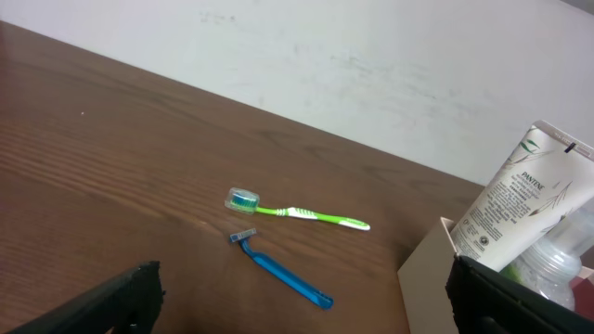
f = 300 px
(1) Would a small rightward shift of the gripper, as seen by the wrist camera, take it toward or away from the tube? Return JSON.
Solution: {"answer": "toward"}
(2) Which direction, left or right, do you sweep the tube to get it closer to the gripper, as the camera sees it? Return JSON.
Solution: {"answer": "left"}
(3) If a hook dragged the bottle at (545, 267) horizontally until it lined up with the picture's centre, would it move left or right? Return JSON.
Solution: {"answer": "left"}
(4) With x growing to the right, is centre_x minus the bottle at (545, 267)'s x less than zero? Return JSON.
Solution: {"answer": "yes"}
